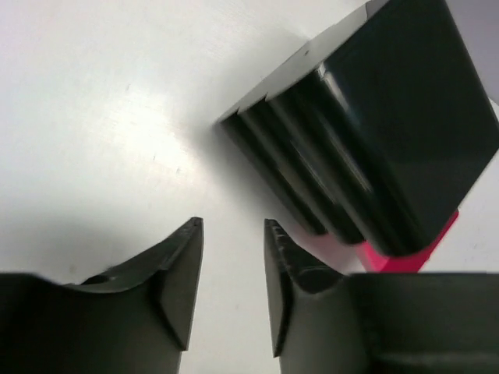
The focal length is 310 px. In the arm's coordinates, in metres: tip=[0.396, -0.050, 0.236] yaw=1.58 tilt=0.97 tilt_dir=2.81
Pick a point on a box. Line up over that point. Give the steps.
Box: at (381, 125)
Spot straight below the gripper: (154, 206)
Gap right in the picture ≈ 0.136 m
Gap up in the picture ≈ 0.068 m
Picture right, in the arm's axes = (cos(yaw), sin(yaw)) = (cos(1.58), sin(1.58)) = (-0.009, 1.000)
Picture up, in the arm's axes = (-sin(yaw), cos(yaw)) = (-1.000, -0.009)
Move = gap right * picture right + gap up * picture up = 0.136 * (-0.009, 1.000) + 0.068 * (-1.000, -0.009) = (-0.069, 0.135) m
New position = tip + move = (0.396, -0.050) + (-0.069, 0.135) = (0.327, 0.085) m
Distance to move = sqrt((-0.069)^2 + 0.135^2) = 0.152 m
Lined up before moving (within 0.02 m)? 0.152 >= 0.02, so no
